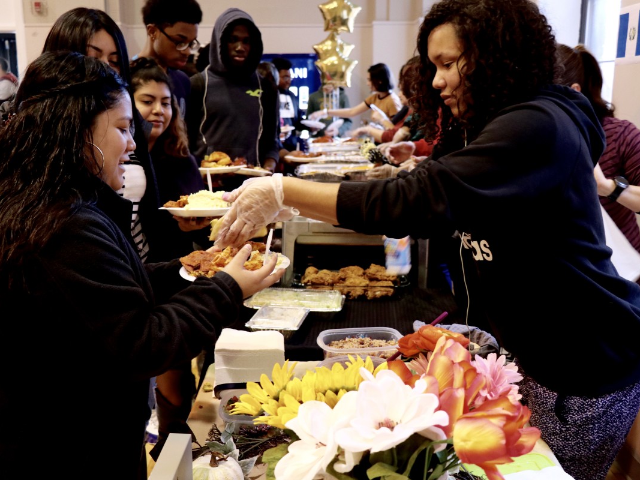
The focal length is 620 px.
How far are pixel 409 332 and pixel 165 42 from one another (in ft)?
6.44

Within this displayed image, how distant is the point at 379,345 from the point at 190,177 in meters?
1.34

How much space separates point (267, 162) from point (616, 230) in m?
2.46

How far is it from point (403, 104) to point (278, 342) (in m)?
5.10

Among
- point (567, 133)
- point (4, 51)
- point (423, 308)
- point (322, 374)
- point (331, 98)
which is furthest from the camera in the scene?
point (4, 51)

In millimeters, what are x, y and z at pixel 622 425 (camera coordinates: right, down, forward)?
(763, 468, 1564)

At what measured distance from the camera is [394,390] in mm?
707

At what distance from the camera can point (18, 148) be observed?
112 cm

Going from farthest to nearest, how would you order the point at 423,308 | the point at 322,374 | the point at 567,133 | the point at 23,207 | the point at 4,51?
the point at 4,51, the point at 423,308, the point at 567,133, the point at 23,207, the point at 322,374

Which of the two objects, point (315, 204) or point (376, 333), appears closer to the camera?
point (315, 204)

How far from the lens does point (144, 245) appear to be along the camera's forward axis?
2.30m

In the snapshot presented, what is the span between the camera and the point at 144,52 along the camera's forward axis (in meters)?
3.13

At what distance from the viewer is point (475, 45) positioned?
1.35 metres

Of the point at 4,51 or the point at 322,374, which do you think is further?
the point at 4,51

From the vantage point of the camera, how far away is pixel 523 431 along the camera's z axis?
74cm

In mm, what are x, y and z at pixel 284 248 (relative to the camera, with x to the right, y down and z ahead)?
(-153, 37, 2615)

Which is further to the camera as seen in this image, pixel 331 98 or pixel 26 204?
pixel 331 98

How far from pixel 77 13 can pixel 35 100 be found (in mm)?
1060

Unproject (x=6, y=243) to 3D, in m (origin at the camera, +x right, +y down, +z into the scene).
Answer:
(-0.54, 0.01, 1.05)

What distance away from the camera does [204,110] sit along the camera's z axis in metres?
3.79

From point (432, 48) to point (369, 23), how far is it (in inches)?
385

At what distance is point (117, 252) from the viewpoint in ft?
3.71

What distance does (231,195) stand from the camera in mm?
1466
